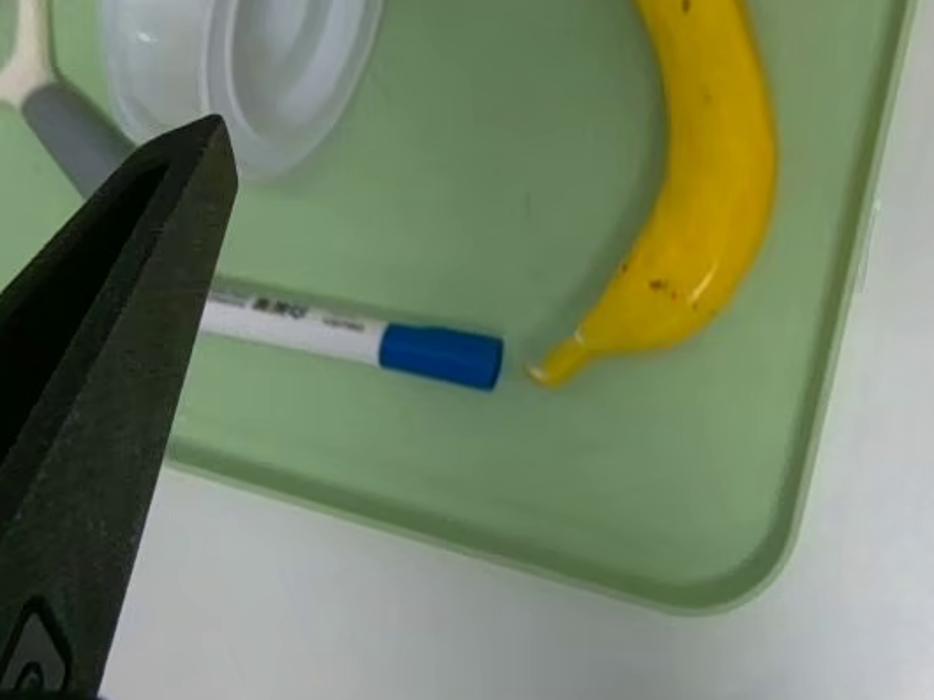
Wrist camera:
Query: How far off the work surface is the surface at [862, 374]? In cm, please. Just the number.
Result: 0.0
